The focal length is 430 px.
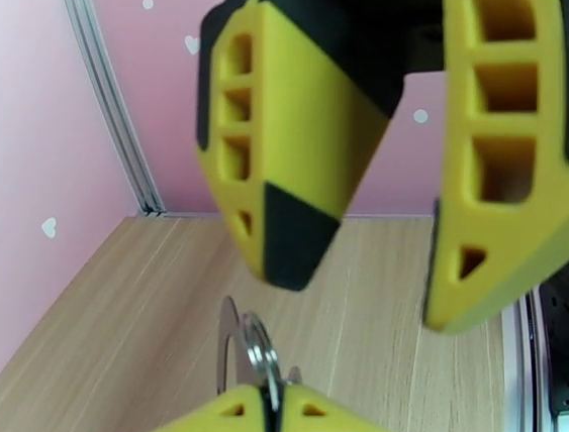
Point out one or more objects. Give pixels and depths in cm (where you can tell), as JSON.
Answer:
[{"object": "keyring", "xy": [255, 352]}, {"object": "corner post", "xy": [91, 48], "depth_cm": 72.3}, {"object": "worktop", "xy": [110, 363], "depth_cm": 52.7}]

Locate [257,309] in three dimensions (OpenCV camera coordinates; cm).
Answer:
(-3.6, 12.6, 56.3)

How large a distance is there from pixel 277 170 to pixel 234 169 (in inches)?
0.47

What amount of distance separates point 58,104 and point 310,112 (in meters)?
0.751

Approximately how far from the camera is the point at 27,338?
59.3cm

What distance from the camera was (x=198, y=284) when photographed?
2.082ft

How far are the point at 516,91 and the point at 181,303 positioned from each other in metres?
0.597

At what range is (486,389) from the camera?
38.2 centimetres

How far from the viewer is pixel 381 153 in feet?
2.248

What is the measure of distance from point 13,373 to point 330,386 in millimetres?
487

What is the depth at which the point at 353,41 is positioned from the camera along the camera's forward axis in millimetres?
107

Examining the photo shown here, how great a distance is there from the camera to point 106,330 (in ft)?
1.909

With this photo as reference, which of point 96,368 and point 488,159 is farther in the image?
point 96,368

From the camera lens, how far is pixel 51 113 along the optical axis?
0.672 metres

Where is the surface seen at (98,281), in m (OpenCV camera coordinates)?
(-0.326, 0.118, 0.692)

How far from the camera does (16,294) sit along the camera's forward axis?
594mm

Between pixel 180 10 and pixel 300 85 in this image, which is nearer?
pixel 300 85

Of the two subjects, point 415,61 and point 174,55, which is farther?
point 174,55
